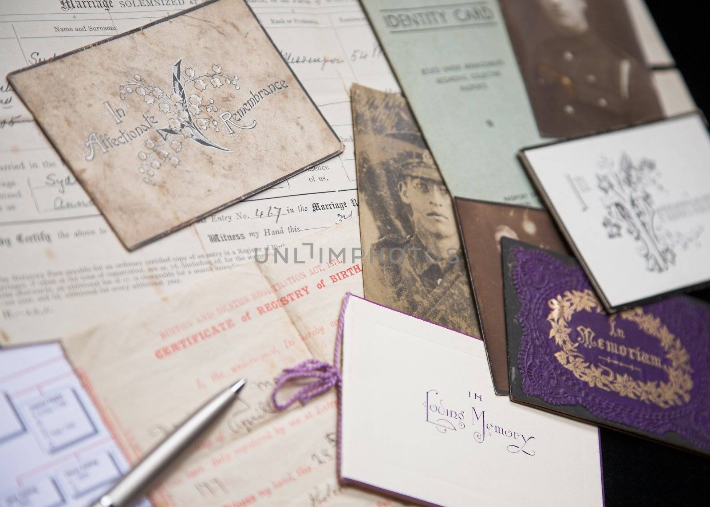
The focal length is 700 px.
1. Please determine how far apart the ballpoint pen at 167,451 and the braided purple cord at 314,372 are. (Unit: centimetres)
Roughly 6.8 cm.
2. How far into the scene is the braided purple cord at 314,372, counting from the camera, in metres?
That's 0.304 m.
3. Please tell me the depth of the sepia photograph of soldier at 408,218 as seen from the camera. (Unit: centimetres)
I'd estimate 34.3 cm.
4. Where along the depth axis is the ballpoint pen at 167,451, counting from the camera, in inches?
About 10.9 in from the camera.
